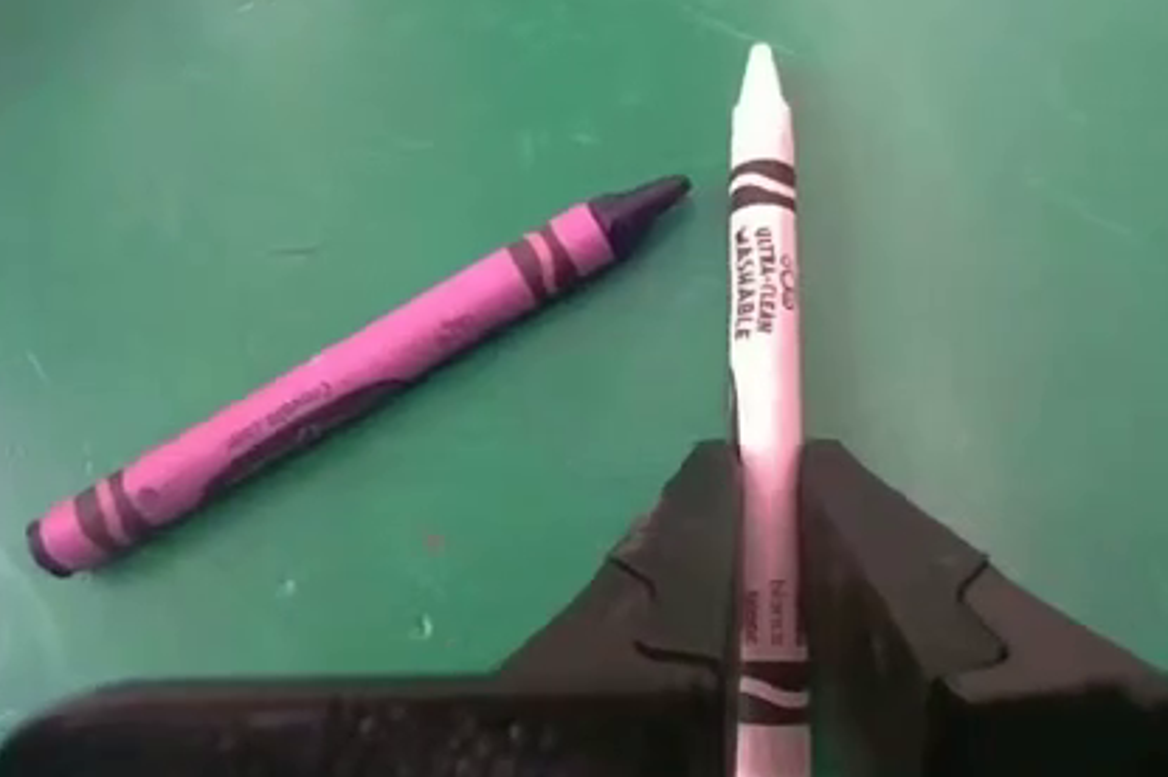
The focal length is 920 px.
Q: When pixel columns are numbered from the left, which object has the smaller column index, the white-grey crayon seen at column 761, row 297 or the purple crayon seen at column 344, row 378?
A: The purple crayon.
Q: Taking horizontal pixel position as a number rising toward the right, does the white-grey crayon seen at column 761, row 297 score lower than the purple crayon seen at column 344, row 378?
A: No.
